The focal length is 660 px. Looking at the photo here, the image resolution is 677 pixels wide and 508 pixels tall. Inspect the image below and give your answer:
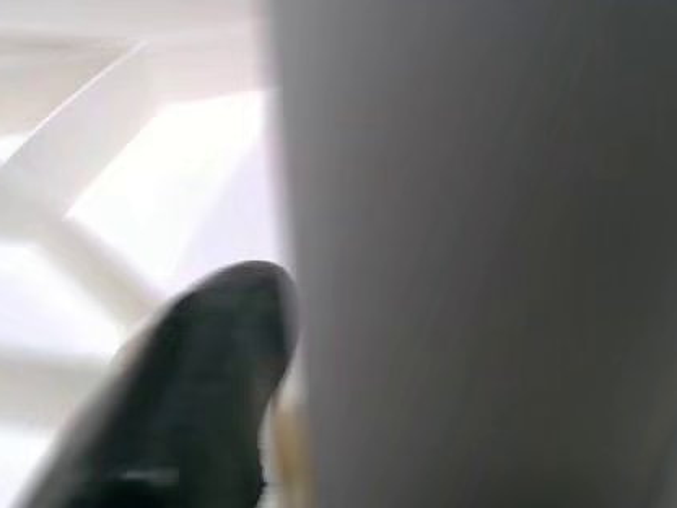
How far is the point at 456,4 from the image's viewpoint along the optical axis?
0.048 m

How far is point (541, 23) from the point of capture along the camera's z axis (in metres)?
0.046

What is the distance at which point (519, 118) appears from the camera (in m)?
0.050

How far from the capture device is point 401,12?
0.050 metres

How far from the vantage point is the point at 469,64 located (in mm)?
50

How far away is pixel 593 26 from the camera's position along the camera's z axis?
0.046m

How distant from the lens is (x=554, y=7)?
0.045 metres

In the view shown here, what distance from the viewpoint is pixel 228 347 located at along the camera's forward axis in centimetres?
7.5
